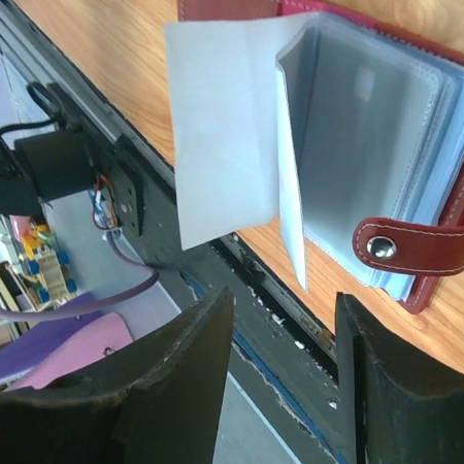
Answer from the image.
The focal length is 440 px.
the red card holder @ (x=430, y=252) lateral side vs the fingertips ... right
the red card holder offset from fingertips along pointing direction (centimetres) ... 0.9
